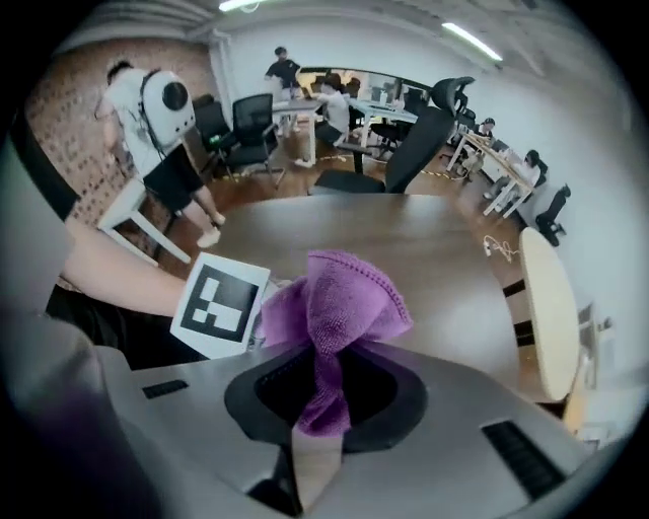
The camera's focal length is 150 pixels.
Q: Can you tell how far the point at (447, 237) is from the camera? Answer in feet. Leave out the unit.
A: 1.2
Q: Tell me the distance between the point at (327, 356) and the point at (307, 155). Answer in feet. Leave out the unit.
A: 8.4
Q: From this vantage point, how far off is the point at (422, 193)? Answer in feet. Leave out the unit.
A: 5.5
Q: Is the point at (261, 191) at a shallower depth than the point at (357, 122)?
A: yes
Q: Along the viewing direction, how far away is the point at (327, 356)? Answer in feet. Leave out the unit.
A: 0.3
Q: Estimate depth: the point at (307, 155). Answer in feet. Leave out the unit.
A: 6.5
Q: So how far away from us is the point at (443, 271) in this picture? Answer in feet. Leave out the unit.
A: 1.1
